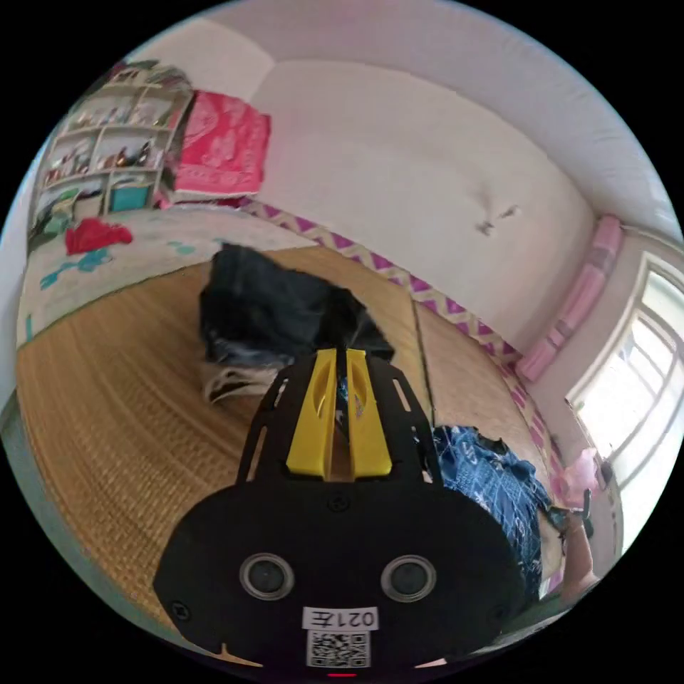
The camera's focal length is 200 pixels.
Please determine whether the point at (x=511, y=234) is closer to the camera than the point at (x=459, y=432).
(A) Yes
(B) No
B
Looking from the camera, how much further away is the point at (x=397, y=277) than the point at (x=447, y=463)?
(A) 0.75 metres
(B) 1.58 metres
B
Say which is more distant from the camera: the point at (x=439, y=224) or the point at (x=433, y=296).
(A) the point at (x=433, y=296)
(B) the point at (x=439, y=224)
A
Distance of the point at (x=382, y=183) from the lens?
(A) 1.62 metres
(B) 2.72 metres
A
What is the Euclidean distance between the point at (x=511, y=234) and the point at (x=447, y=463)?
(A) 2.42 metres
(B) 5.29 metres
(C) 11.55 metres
A
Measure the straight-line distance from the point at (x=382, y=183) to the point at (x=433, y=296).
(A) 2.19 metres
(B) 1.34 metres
B
